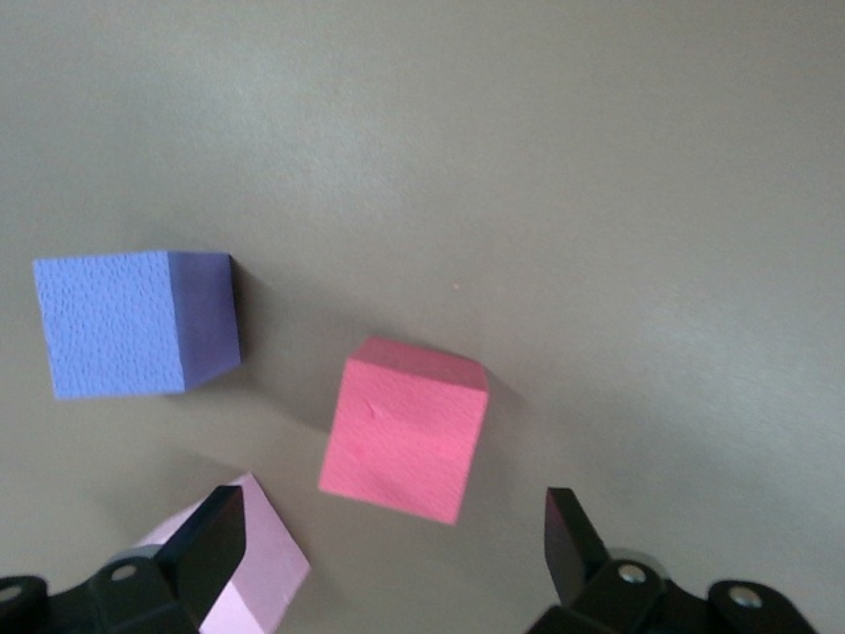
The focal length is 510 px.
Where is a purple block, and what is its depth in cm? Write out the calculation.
Position in the image: (136, 322)
Endpoints: (133, 254), (142, 393)
Size in the image = √((142 − 133)² + (393 − 254)²) = 139 px
Actual size ≈ 6.0 cm
Distance = focal length × actual size / size in the image = 510 × 6.0 / 139 = 22.0 cm
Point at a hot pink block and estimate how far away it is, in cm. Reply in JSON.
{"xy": [412, 403], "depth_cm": 21.3}
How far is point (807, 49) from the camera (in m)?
0.241
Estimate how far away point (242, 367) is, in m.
0.277
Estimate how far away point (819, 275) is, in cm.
25.2
